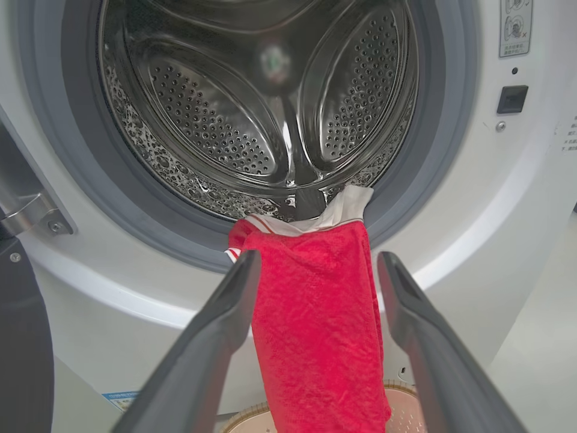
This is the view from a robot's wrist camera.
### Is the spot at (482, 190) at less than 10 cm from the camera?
No.

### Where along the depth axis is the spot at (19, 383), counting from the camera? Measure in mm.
221 mm.

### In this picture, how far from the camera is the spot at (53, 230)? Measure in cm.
28.0 cm.

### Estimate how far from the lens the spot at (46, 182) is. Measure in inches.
10.2 in.

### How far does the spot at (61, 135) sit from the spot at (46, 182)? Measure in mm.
47 mm.

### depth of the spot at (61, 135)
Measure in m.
0.239 m.

